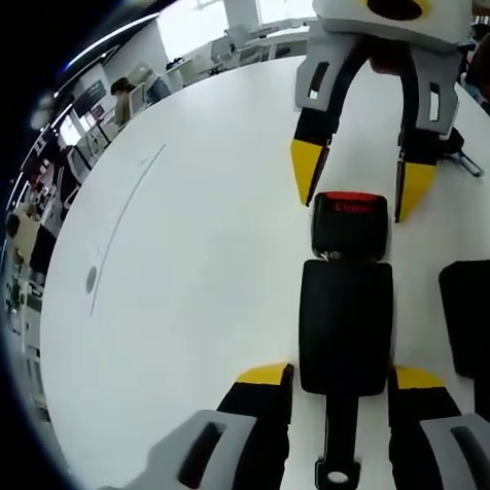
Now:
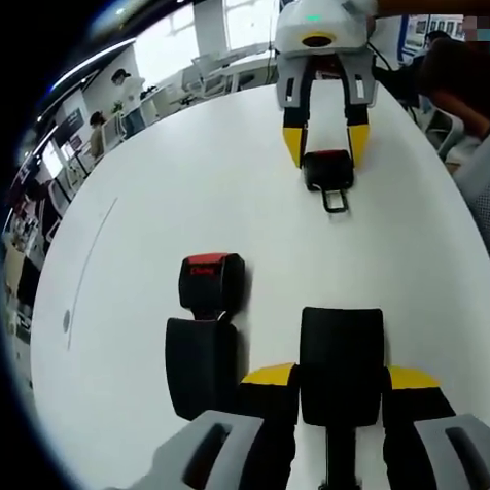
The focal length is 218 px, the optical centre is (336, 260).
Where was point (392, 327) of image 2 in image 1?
out of view
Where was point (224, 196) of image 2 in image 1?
hidden
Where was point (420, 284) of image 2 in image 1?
out of view
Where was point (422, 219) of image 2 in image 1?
out of view
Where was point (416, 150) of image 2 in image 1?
out of view
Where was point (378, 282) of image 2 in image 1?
out of view
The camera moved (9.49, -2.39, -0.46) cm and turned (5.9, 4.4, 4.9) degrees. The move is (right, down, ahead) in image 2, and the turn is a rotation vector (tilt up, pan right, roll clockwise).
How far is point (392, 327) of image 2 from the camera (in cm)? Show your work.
Same point in image 1: out of view, so can't triangulate
Estimated depth ≈ 15.8 cm
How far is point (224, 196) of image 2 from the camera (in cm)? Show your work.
Same point in image 1: hidden, so can't triangulate
Estimated depth ≈ 22.1 cm
